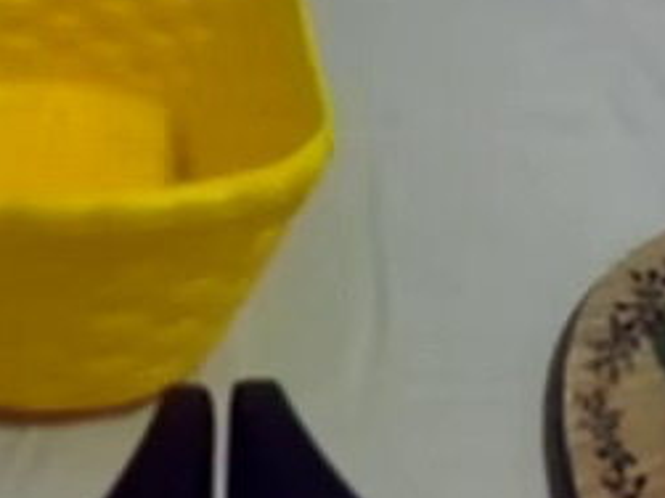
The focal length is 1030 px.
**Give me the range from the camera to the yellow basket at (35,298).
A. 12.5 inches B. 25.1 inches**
A

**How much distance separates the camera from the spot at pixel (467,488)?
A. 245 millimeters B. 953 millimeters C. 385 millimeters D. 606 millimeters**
C

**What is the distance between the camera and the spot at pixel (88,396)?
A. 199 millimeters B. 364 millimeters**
B

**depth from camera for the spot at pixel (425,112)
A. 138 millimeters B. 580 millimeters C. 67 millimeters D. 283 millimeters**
B

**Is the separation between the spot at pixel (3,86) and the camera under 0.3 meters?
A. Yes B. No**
B

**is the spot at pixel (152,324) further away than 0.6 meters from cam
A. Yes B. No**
B

